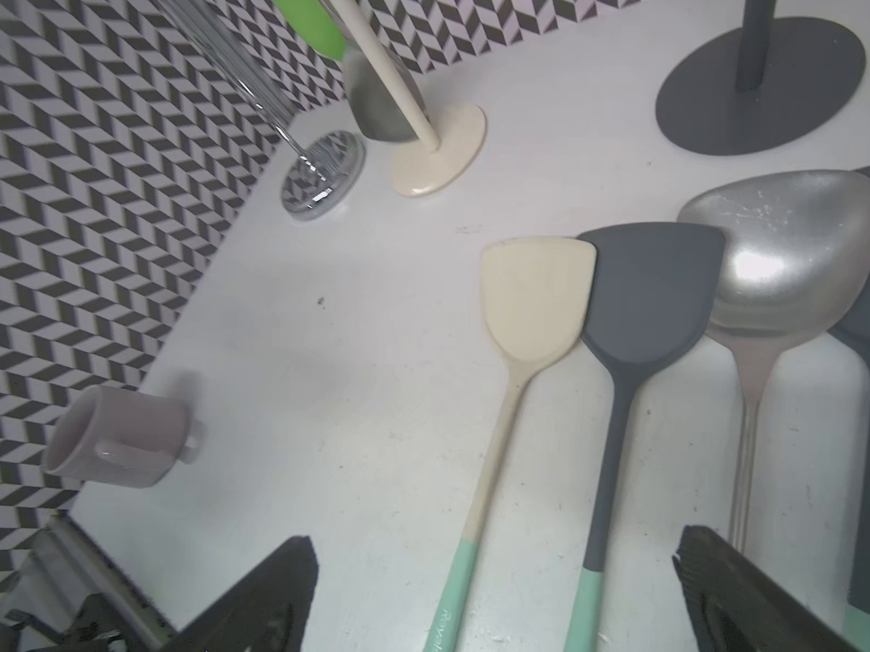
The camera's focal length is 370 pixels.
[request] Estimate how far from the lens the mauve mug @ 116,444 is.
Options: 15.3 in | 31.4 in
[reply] 15.3 in
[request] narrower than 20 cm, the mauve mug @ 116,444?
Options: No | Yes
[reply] Yes
